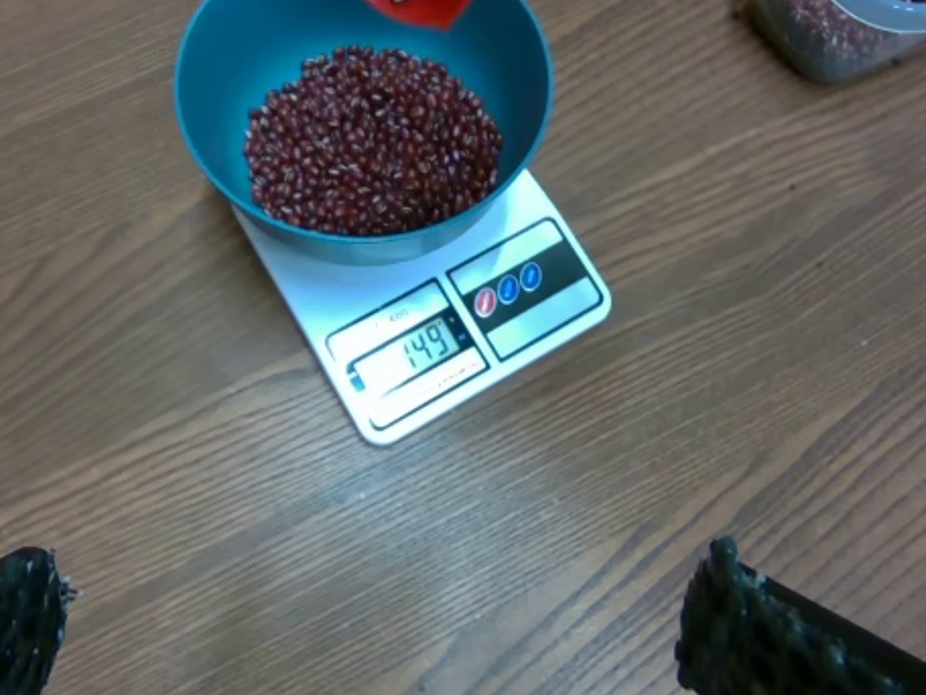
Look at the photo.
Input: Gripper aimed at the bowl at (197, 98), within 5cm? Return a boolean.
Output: False
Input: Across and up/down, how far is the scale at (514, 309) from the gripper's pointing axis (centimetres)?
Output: The gripper should go 6.9cm right and 6.1cm down.
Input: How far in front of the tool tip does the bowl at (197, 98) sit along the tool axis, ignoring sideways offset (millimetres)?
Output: 252mm in the pointing direction.
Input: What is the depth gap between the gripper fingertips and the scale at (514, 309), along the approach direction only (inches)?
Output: The scale at (514, 309) is 9.9in ahead.
